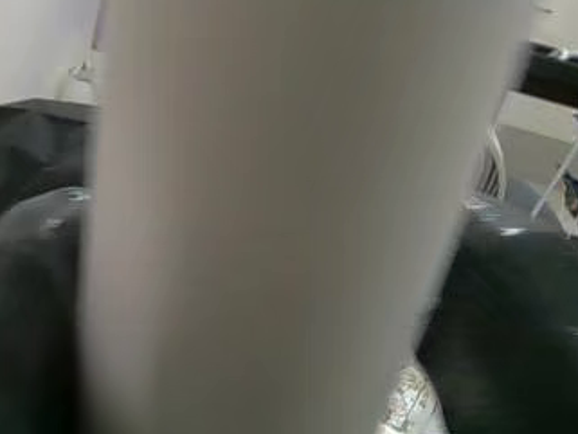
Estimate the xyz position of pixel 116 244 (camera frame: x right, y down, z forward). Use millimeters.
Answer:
(-15, 2, 61)

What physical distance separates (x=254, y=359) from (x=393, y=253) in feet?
0.05

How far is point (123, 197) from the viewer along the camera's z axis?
59mm

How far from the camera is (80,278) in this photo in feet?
0.23

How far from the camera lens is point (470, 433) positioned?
7.5 centimetres

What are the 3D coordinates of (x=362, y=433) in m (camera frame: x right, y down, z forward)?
(0.007, 0.021, 0.075)

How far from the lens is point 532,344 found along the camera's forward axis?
0.224 ft

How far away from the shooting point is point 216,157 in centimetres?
5.6

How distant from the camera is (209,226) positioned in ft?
0.19

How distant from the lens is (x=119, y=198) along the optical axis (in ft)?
0.20

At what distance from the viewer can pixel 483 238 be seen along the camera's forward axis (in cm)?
7.7

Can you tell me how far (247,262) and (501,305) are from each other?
27 millimetres

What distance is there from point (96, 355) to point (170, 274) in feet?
0.04

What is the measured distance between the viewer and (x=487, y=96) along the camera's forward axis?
0.06 metres

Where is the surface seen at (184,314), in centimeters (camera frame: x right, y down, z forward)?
(-0.9, 0.8, 6.1)

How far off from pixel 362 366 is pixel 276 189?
0.066 ft

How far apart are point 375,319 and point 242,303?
0.040ft
